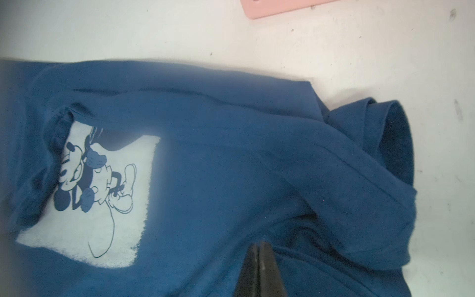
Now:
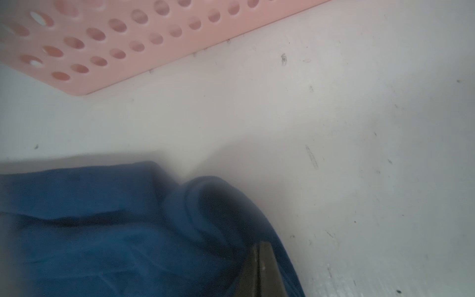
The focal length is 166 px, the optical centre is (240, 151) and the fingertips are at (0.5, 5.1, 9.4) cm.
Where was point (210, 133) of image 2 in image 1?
[359, 71]
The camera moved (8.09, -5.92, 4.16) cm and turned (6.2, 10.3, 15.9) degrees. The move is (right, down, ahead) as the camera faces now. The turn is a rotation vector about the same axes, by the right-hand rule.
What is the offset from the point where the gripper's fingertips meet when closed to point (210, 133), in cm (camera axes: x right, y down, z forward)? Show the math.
In image 1: (359, 71)
Lens distortion: small
Corrected for the turn = (359, 71) rotated by (-6.2, -10.3, -15.9) degrees = (295, 76)
Disparity in x = 295 - 210 = 85 px
Pixels from centre = 295 - 240 = 55 px
Depth = (focal length * move right - pixels from centre * move ahead) / disparity = (166 * 8.09 - 55 * 4.16) / 85 = (1342.94 - 228.8) / 85 = 1114.14 / 85 = 13.1 cm
Right of the camera = (x - centre x) * depth / focal length = (210 - 240) * 13.1 / 166 = -2.4 cm
Down from the camera = (y - centre y) * depth / focal length = (133 - 151) * 13.1 / 166 = -1.4 cm
From the fingertips = (right, down, depth) - fingertips = (-2.4, -1.4, 13.1) - (0.5, 5.1, 9.4) = (-2.9, -6.5, 3.7) cm
Between the fingers? no
